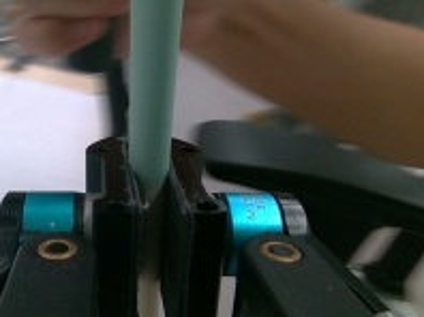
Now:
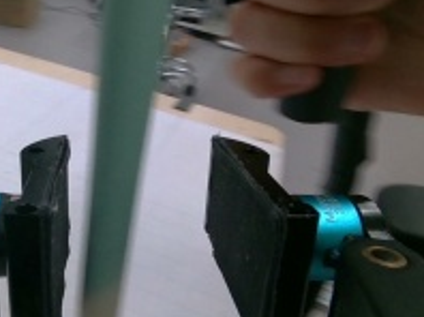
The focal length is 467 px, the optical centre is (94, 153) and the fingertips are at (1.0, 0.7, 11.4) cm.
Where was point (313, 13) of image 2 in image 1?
out of view
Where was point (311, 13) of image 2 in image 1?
out of view
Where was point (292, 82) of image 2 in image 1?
[83, 35]
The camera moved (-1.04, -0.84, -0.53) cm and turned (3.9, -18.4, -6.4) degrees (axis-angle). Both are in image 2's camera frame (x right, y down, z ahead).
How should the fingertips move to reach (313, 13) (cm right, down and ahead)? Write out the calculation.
Match in image 1: out of view, so can't triangulate
Depth ≈ 14.3 cm
Right of the camera = (x - centre x) · depth / focal length = (313 - 94) · 14.3 / 467 = 6.7 cm
Down from the camera = (y - centre y) · depth / focal length = (13 - 153) · 14.3 / 467 = -4.3 cm
From the fingertips = (right, down, depth) - fingertips = (6.7, -4.3, 14.3) - (1.0, 0.7, 11.4) = (5.7, -5.0, 2.9) cm
Would closing now pinch that exact spot? no
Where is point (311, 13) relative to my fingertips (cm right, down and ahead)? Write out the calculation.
Match in image 1: out of view, so can't triangulate
Depth ≈ 14.4 cm
Right of the camera = (x - centre x) · depth / focal length = (311 - 94) · 14.4 / 467 = 6.7 cm
Down from the camera = (y - centre y) · depth / focal length = (13 - 153) · 14.4 / 467 = -4.3 cm
From the fingertips = (right, down, depth) - fingertips = (6.7, -4.3, 14.4) - (1.0, 0.7, 11.4) = (5.7, -5.0, 3.0) cm
Would closing now pinch that exact spot? no
